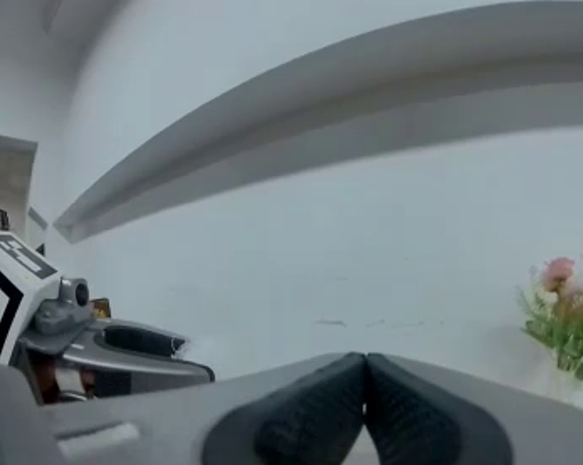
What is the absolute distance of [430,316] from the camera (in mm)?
421

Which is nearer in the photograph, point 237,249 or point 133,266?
point 237,249

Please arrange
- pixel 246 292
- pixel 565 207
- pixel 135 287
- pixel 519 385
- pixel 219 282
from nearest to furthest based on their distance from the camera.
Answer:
pixel 565 207, pixel 519 385, pixel 246 292, pixel 219 282, pixel 135 287

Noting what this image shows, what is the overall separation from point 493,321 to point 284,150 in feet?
1.968

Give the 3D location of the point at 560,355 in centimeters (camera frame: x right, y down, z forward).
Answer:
(32.5, 16.6, 18.6)

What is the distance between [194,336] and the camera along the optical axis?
2.718 ft

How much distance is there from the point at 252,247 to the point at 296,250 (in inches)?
5.37

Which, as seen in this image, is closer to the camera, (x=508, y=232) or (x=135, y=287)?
(x=508, y=232)

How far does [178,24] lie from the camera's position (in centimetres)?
70.4

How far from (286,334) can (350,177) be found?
405mm

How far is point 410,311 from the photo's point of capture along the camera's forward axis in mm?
444

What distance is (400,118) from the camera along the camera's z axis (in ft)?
1.517

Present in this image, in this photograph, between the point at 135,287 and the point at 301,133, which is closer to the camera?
the point at 301,133

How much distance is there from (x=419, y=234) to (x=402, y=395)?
418 mm

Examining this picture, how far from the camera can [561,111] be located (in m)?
0.271

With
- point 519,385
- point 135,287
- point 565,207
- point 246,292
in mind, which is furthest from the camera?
point 135,287

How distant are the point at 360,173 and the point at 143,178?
0.942 meters

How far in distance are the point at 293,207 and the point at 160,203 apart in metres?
0.613

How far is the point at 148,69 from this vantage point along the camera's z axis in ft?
2.542

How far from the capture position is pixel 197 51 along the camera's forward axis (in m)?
0.600

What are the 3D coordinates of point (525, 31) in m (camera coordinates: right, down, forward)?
(0.367, -0.354, 0.236)

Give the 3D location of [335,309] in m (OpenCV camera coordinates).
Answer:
(0.090, 0.170, 0.538)

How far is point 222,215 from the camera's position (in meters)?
0.747
